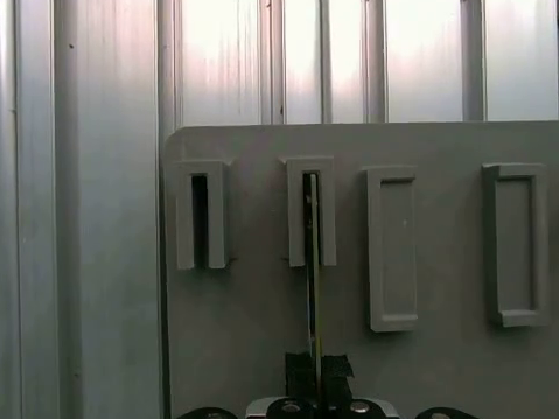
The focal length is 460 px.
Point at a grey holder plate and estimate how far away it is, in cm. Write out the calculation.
Position in the image: (469, 300)
Endpoints: (411, 124), (411, 418)
Apparent size = 418 - 124 = 294 px
Actual size ~ 11.0 cm
Depth = focal length * actual size / apparent size = 460 * 11.0 / 294 = 17.2 cm
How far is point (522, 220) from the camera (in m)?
0.16
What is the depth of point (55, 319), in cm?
17.6
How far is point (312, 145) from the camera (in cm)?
17.1
